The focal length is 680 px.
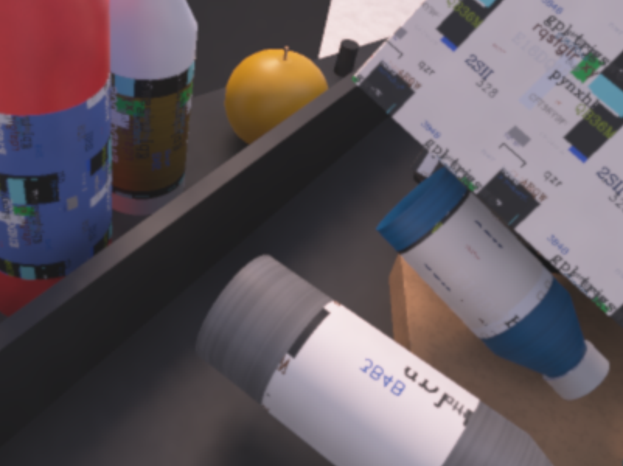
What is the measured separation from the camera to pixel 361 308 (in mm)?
436

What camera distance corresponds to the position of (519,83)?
0.31 m

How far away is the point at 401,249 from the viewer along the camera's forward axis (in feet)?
1.18

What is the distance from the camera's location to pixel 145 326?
0.39 meters

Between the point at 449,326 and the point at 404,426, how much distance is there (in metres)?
0.12

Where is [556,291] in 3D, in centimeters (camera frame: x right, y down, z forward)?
(12.2, 2.8, 35.7)

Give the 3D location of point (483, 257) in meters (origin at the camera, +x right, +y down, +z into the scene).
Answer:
(0.084, 0.011, 0.347)

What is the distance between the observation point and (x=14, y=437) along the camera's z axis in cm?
33.3

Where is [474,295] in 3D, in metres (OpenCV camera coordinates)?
(0.081, 0.031, 0.351)

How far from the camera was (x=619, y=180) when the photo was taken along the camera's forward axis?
30.4cm

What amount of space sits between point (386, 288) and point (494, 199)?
0.488 feet

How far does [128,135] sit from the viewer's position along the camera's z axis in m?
0.41

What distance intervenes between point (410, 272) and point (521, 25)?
168mm

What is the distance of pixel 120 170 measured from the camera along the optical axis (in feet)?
1.41

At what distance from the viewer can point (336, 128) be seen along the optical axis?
495 mm

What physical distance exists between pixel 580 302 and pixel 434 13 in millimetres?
214
